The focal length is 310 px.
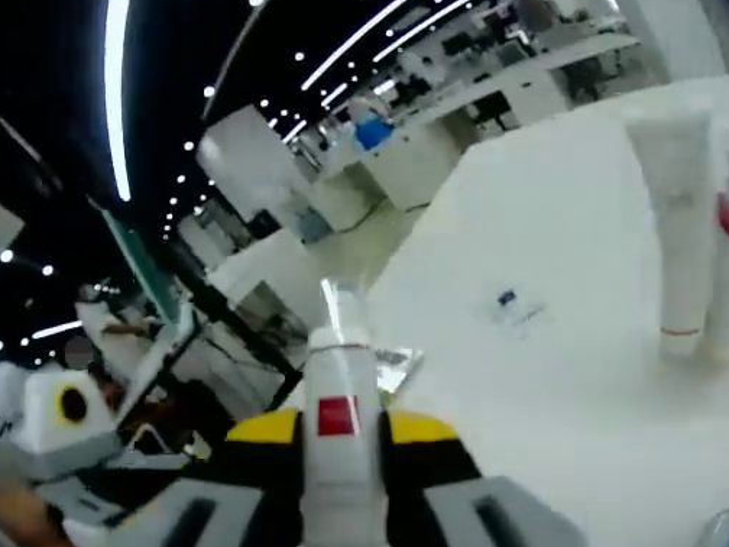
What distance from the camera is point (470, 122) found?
107.09 inches

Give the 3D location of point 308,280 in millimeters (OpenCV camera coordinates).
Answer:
(-382, 44, 2062)

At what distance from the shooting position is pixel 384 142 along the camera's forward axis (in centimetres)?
267.1

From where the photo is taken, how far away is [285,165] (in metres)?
4.383

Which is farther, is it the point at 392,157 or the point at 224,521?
the point at 392,157

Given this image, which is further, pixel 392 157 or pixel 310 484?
pixel 392 157

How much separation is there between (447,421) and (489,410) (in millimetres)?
43

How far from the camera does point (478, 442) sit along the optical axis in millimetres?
223

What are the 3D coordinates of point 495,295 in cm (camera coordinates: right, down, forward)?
(16.5, 2.8, 35.7)

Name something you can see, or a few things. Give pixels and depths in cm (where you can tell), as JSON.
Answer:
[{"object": "tall white tapered tube", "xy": [679, 229]}, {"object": "table", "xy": [574, 366], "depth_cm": 21.4}]

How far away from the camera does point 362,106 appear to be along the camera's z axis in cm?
429.3

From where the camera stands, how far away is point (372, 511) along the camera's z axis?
0.077 m

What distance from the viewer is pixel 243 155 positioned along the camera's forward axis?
4.060m

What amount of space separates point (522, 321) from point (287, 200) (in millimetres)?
4457

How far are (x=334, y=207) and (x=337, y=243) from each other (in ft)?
1.464

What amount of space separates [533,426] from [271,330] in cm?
207.3

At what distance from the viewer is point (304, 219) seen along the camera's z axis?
424.7 cm

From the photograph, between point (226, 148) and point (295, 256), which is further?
point (226, 148)
